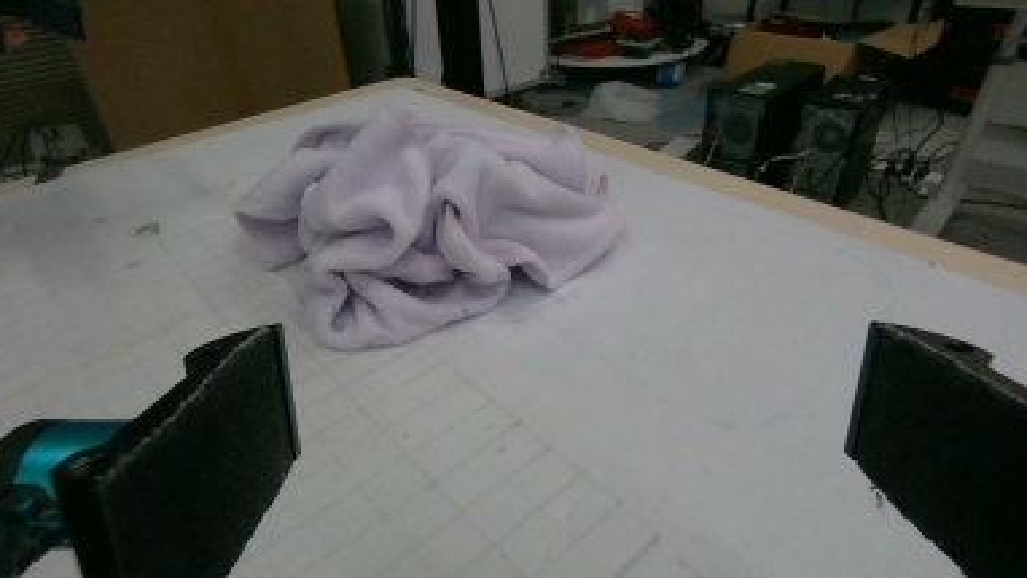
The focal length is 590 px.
Question: Estimate how far from the lens the towel is.
Answer: About 30.7 cm

Question: How broad is the towel?
Answer: About 12.0 cm

Question: What length does the towel have?
Answer: About 21.2 cm

